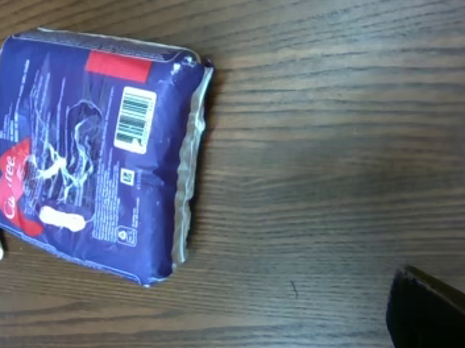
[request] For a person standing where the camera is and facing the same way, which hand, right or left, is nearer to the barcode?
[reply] Left
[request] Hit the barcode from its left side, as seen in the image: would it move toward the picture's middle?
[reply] Yes
